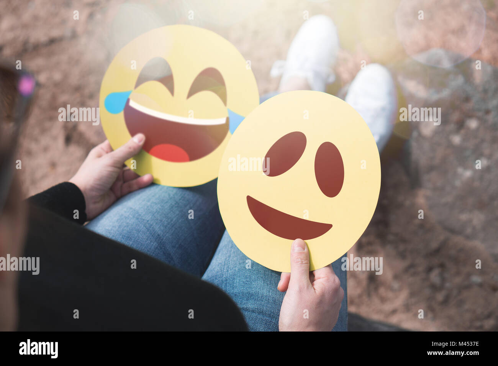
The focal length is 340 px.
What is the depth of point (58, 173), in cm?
73.0
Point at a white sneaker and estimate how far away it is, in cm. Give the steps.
Location: (374, 100)
Edge pixels: (367, 64), (383, 147)
Size in pixels = sqrt((383 - 367)^2 + (147 - 64)^2) = 85 px
Physical size: about 15.1 cm
Depth = focal length * physical size / size in pixels = 340 * 15.1 / 85 = 60.4 cm
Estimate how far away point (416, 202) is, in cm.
62.4
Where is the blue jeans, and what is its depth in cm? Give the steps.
Location: (199, 247)
Edge pixels: (120, 199), (345, 329)
Size in pixels = sqrt((345 - 120)^2 + (329 - 199)^2) = 260 px
Physical size: about 35.4 cm
Depth = focal length * physical size / size in pixels = 340 * 35.4 / 260 = 46.3 cm
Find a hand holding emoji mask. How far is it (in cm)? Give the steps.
Location: (298, 179)
Edge pixels: (262, 264), (334, 96)
Size in pixels = sqrt((334 - 262)^2 + (264 - 96)^2) = 183 px
Physical size: about 22.9 cm
Depth = focal length * physical size / size in pixels = 340 * 22.9 / 183 = 42.5 cm
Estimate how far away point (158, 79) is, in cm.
50.6
